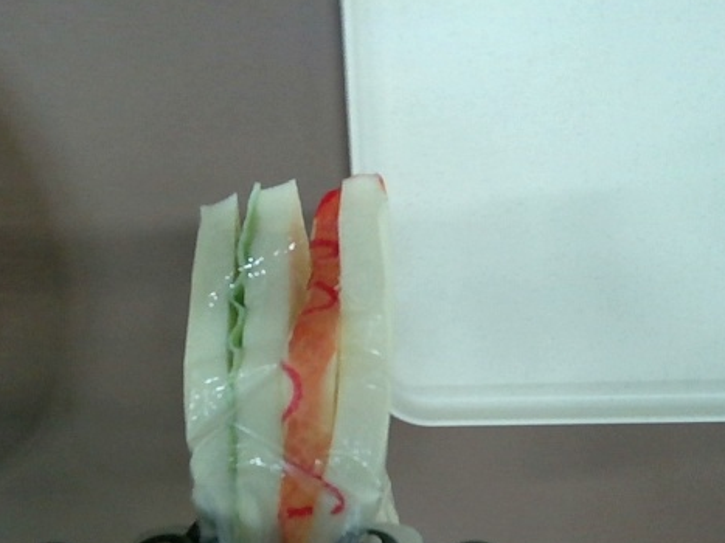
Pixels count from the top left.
### Relative to the camera, is the surface at x=593, y=393 nearer than the sandwich seen at x=289, y=385?
no

### From this vantage point, how far off is the surface at x=64, y=25?
~11.2 inches

### Need depth of the surface at x=143, y=64 from the camera.
~11.3 inches

### Straight-line distance, the surface at x=64, y=25 to the sandwich seen at x=289, y=385?
~9.4 inches

### Which is the far one, the surface at x=104, y=371 or the surface at x=350, y=407?
the surface at x=104, y=371

### Say the depth of the surface at x=648, y=72.
~10.6 inches

